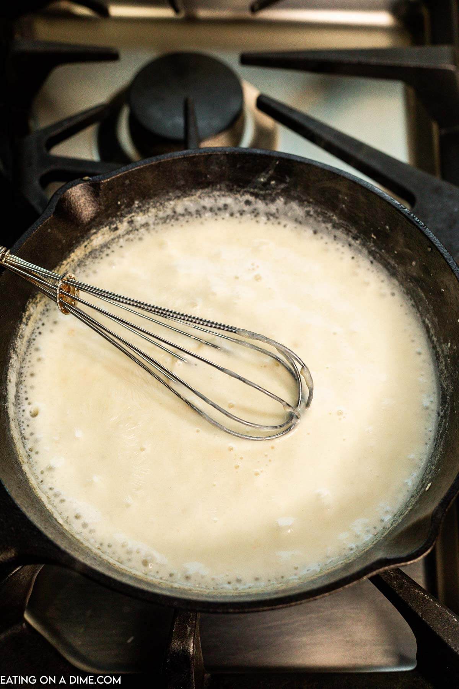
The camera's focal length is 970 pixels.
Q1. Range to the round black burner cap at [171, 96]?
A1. It's about 0.632 m away.

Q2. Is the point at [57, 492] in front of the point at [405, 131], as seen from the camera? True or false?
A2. true

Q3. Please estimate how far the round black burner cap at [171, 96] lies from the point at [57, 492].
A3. Around 0.267 m.

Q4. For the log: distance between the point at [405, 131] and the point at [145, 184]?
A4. The distance is about 0.196 m.

